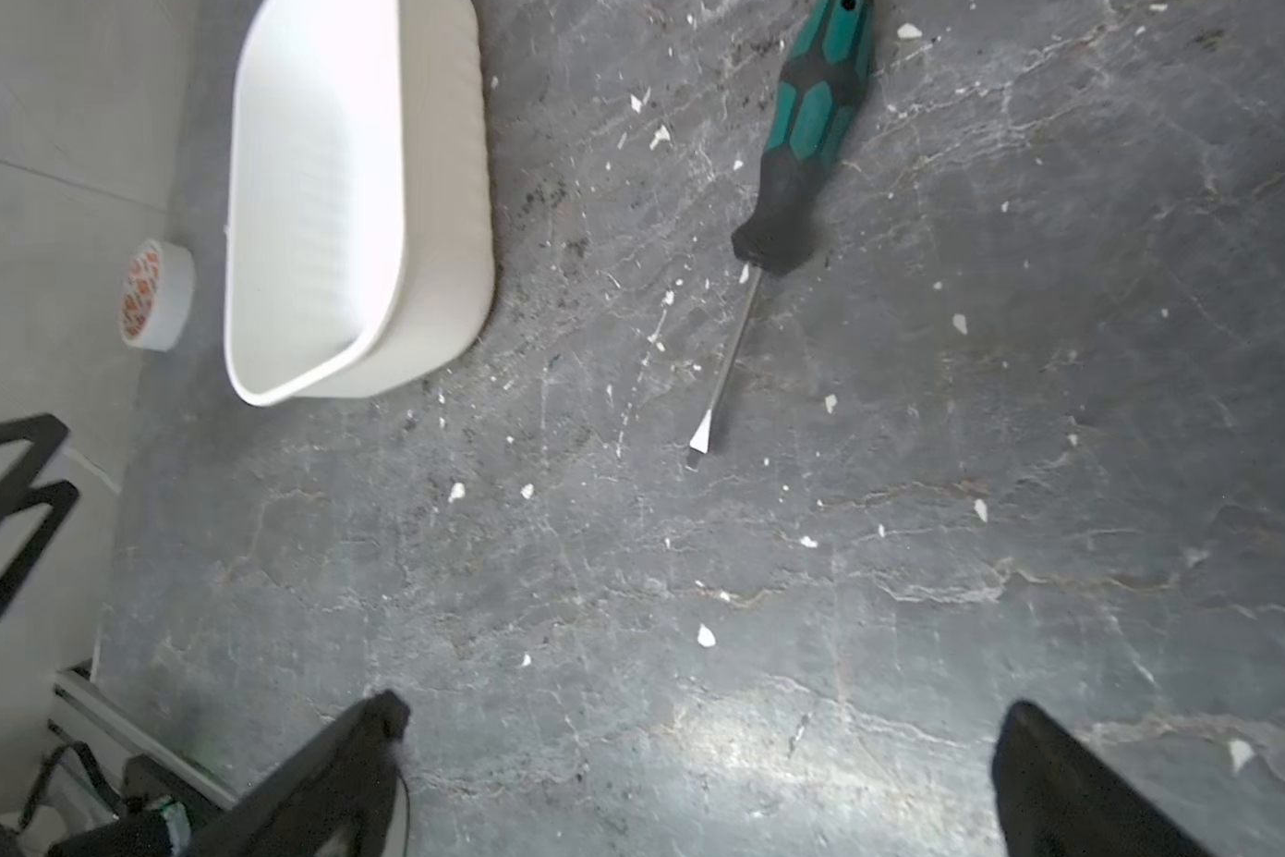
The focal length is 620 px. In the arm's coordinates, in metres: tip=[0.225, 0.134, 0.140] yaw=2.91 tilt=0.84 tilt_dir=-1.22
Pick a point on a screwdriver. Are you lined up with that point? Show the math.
Screwdriver: pixel (823, 81)
Spot straight below the gripper: (906, 606)
Error right in the picture ≈ -0.008 m
Error up in the picture ≈ 0.167 m
Picture right, in the arm's axes = (cos(yaw), sin(yaw)) = (cos(2.91), sin(2.91)) = (-0.973, 0.230)
Picture up, in the arm's axes = (-sin(yaw), cos(yaw)) = (-0.230, -0.973)
Move = error right × picture right + error up × picture up = -0.008 × (-0.973, 0.230) + 0.167 × (-0.230, -0.973) = (-0.031, -0.164) m
Goal = tip + move = (0.225, 0.134) + (-0.031, -0.164) = (0.194, -0.030) m
Length of the move = √((-0.031)² + (-0.164)²) = 0.167 m
Lined up (within 0.02 m)? 0.167 ≥ 0.02, so no
